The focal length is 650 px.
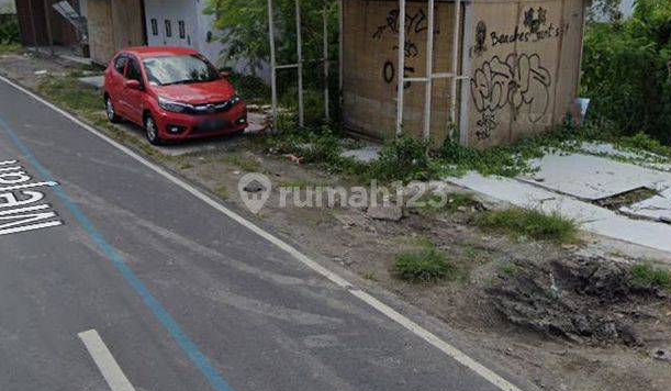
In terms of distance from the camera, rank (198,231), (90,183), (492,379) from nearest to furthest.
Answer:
(492,379)
(198,231)
(90,183)

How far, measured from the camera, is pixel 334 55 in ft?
49.7

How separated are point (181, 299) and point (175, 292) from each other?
7.3 inches

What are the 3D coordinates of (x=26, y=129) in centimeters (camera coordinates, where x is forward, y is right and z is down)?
(1485, -699, -151)

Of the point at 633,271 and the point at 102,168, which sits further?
the point at 102,168

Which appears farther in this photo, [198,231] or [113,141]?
[113,141]

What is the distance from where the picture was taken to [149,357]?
223 inches

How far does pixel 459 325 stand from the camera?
20.5 feet

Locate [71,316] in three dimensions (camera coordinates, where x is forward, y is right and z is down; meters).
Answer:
(6.36, -2.56, 1.18)

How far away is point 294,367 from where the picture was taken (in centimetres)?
551

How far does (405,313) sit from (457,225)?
2.74m

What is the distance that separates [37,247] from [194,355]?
3.46m

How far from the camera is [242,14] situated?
610 inches

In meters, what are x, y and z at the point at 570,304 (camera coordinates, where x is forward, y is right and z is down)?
(6.67, 2.41, 1.12)

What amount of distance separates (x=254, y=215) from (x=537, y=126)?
6807 millimetres

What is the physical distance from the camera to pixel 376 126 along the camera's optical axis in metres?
13.3

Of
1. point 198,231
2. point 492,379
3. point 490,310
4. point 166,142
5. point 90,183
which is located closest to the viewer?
point 492,379

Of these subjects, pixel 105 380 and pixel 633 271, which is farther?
pixel 633 271

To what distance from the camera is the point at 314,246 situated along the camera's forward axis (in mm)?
8162

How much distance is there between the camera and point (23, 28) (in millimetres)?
34026

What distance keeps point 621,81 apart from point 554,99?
235 cm

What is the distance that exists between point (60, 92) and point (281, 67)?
30.3ft

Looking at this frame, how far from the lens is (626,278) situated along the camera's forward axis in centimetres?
709
